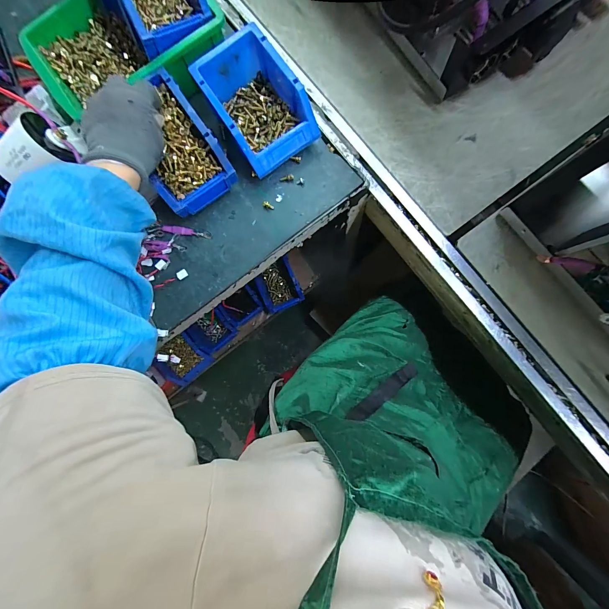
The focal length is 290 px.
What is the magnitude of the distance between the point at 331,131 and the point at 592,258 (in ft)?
1.330

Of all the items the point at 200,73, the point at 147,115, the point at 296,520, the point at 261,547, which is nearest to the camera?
the point at 261,547

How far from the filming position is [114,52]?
440mm

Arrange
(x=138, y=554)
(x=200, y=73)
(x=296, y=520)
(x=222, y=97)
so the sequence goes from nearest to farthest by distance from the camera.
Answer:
(x=138, y=554), (x=296, y=520), (x=200, y=73), (x=222, y=97)

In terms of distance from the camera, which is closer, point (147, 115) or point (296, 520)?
point (296, 520)

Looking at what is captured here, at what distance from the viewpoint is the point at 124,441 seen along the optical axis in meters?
0.189

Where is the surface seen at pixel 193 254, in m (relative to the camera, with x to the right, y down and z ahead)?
(-0.166, -0.075, 0.435)

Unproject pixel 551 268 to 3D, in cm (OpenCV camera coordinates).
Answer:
(32.8, -4.8, 38.8)

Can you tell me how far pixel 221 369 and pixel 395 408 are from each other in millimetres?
867

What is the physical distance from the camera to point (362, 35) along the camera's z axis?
45.8 cm

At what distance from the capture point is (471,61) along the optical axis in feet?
1.213

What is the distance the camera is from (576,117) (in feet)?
1.349

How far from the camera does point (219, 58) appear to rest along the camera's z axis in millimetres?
386

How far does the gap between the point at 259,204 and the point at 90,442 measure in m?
0.350

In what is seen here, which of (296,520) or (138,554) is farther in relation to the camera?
(296,520)

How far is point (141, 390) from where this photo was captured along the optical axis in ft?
0.744

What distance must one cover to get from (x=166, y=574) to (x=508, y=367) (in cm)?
45.8

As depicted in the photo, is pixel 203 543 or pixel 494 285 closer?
pixel 203 543

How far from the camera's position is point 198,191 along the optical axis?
15.80 inches

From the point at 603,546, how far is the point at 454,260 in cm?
109.4

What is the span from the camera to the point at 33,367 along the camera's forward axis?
0.207 metres

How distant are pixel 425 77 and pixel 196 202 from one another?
0.384m

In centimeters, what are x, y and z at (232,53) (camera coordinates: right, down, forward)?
(-9.7, -33.6, 39.1)
